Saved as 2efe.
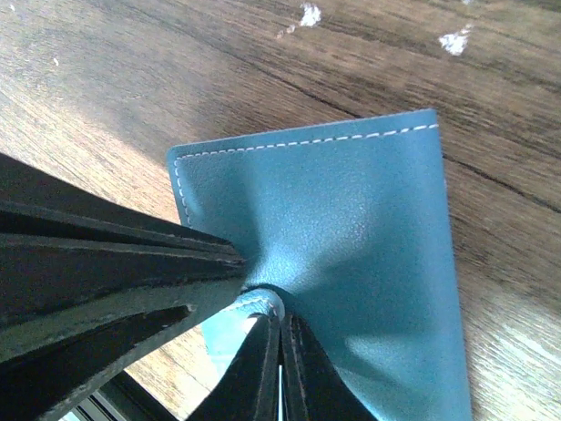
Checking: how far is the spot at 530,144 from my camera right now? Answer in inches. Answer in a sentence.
The distance between the lens and the spot at 530,144 is 2.8 in.
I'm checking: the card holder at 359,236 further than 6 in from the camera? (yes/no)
No.
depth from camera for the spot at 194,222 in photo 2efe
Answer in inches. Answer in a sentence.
The z-distance from the camera to the spot at 194,222 in photo 2efe is 3.9 in.
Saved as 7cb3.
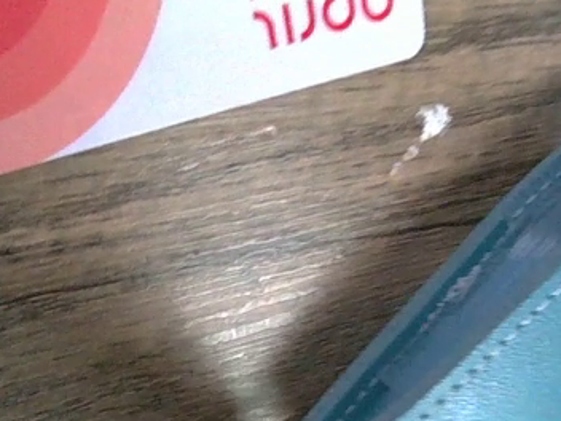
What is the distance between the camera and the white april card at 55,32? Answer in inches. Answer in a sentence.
The white april card at 55,32 lies at roughly 2.8 in from the camera.
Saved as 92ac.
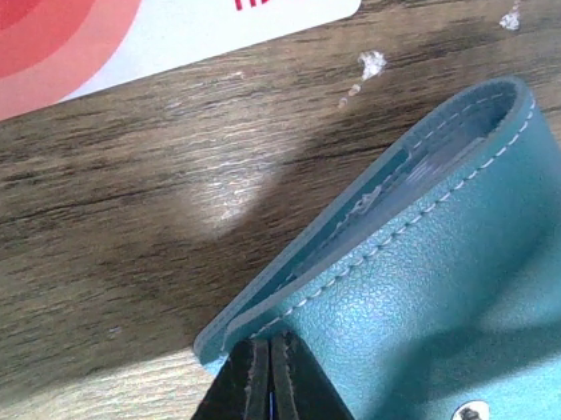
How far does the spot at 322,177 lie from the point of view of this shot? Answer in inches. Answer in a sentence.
Along the camera's viewing axis, the spot at 322,177 is 4.0 in out.
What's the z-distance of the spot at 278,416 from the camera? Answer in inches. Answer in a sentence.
The spot at 278,416 lies at roughly 2.7 in from the camera.
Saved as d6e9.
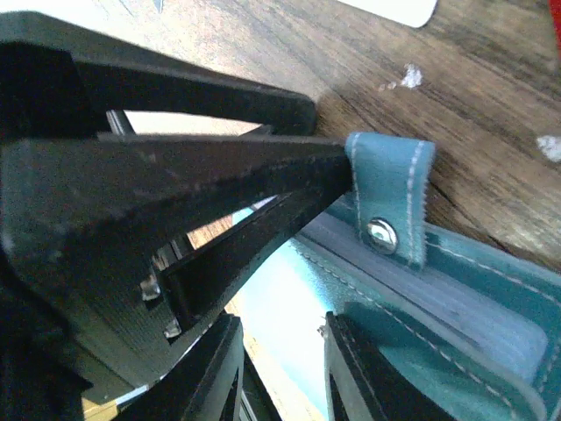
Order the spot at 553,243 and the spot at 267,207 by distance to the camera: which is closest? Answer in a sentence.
The spot at 553,243 and the spot at 267,207 differ in depth, and the closer of them is the spot at 553,243.
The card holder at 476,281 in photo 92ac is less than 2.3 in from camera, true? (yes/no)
No.
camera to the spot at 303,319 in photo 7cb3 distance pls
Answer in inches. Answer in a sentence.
The spot at 303,319 in photo 7cb3 appears at a camera distance of 3.7 in.
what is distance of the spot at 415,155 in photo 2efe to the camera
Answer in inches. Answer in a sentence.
The distance from the camera to the spot at 415,155 in photo 2efe is 2.8 in.
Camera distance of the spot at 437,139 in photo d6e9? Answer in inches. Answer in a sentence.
The distance between the lens and the spot at 437,139 in photo d6e9 is 3.1 in.
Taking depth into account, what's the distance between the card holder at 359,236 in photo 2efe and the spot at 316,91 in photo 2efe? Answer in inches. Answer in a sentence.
The estimated distance from the spot at 316,91 in photo 2efe to the card holder at 359,236 in photo 2efe is 1.5 in.
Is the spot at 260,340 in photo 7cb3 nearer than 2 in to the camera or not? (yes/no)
No.
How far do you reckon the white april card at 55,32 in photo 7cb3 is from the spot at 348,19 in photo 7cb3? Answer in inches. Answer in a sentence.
Between the white april card at 55,32 in photo 7cb3 and the spot at 348,19 in photo 7cb3, the distance is 1.5 in.
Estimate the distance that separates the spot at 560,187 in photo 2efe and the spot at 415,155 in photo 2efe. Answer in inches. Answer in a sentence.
Measured in 3D, the distance from the spot at 560,187 in photo 2efe to the spot at 415,155 in photo 2efe is 1.2 in.
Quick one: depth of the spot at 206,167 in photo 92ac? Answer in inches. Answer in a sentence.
In camera coordinates, the spot at 206,167 in photo 92ac has a depth of 3.6 in.
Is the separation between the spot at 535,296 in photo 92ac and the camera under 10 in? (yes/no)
Yes.
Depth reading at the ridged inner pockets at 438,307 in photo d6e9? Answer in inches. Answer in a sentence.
Relative to the camera, the ridged inner pockets at 438,307 in photo d6e9 sits at a depth of 2.8 in.
